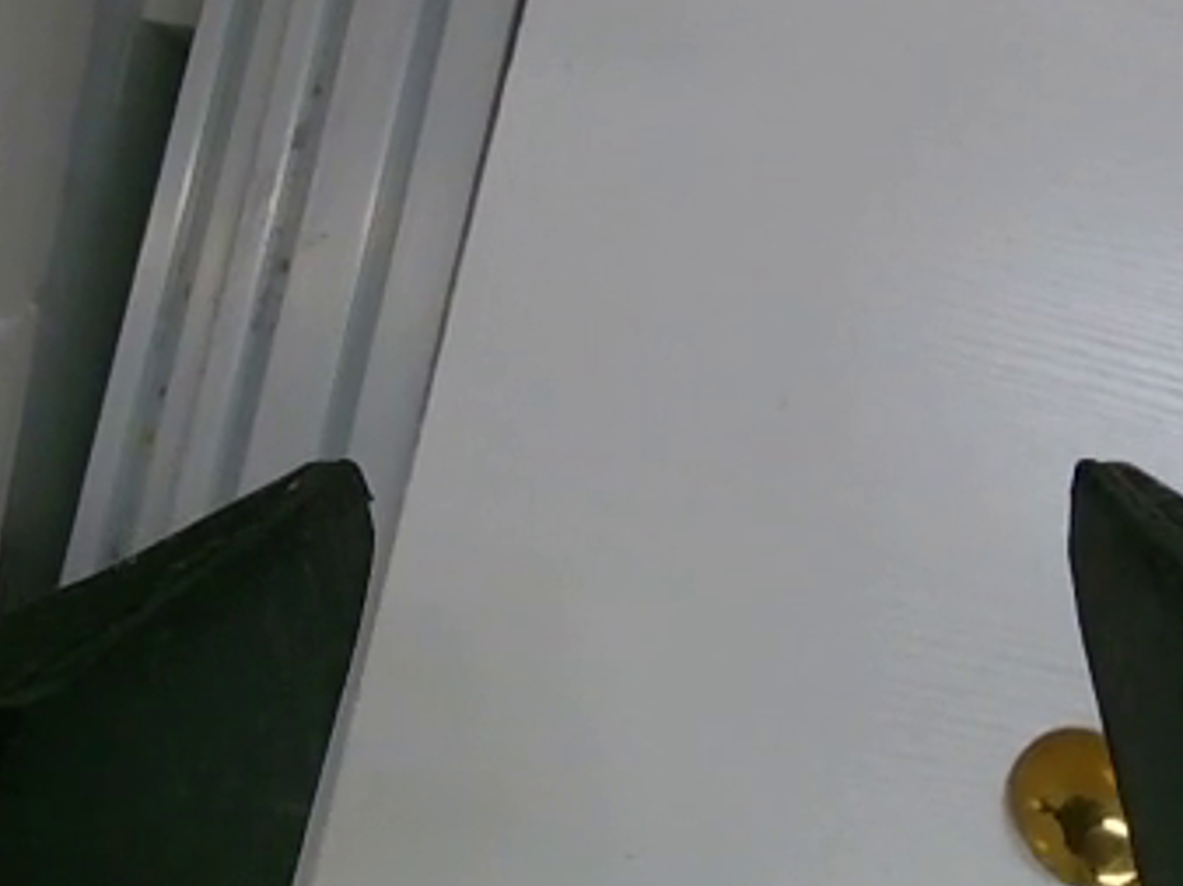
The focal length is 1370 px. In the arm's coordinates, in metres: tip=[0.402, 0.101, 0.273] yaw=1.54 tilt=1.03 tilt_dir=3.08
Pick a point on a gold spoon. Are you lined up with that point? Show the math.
Gold spoon: at (1069, 807)
Going straight down, the gripper lands at: (703, 515)
Offset right in the picture ≈ 0.107 m
Offset up in the picture ≈ -0.086 m
Picture right, in the arm's axes = (cos(yaw), sin(yaw)) = (cos(1.54), sin(1.54)) = (0.031, 1.000)
Picture up, in the arm's axes = (-sin(yaw), cos(yaw)) = (-1.000, 0.031)
Move = offset right × picture right + offset up × picture up = 0.107 × (0.031, 1.000) + (-0.086) × (-1.000, 0.031) = (0.089, 0.104) m
Target = tip + move = (0.402, 0.101) + (0.089, 0.104) = (0.491, 0.205) m
Length of the move = √(0.089² + 0.104²) = 0.137 m
Lined up (within 0.02 m)? 0.137 ≥ 0.02, so no
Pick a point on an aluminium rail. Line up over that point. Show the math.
Aluminium rail: at (334, 8)
Going straight down, the gripper lands at: (703, 515)
Offset right in the picture ≈ -0.117 m
Offset up in the picture ≈ 0.162 m
Picture right, in the arm's axes = (cos(yaw), sin(yaw)) = (cos(1.54), sin(1.54)) = (0.031, 1.000)
Picture up, in the arm's axes = (-sin(yaw), cos(yaw)) = (-1.000, 0.031)
Move = offset right × picture right + offset up × picture up = -0.117 × (0.031, 1.000) + 0.162 × (-1.000, 0.031) = (-0.166, -0.112) m
Target = tip + move = (0.402, 0.101) + (-0.166, -0.112) = (0.236, -0.011) m
Length of the move = √((-0.166)² + (-0.112)²) = 0.200 m
Lined up before the move (within 0.02 m)? 0.200 ≥ 0.02, so no
